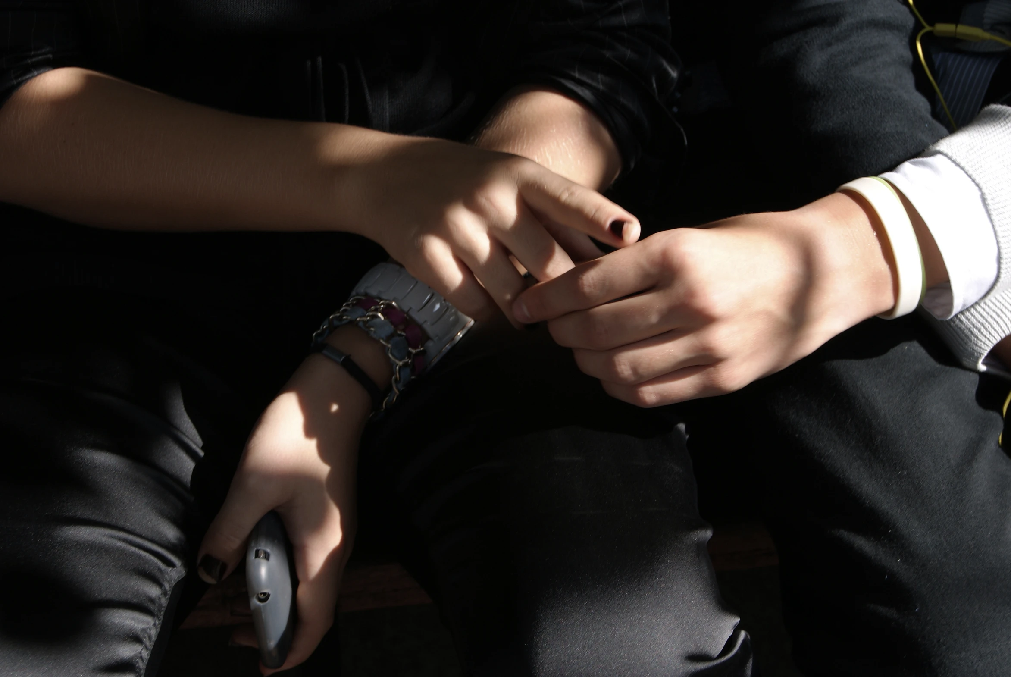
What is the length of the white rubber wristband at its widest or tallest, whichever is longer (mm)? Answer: Best guess, 68 millimetres.
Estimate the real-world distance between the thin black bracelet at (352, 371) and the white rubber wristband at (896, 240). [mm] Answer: Best guess: 280 millimetres.
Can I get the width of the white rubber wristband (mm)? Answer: I'd say 14 millimetres.
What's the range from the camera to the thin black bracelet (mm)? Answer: 517 millimetres.
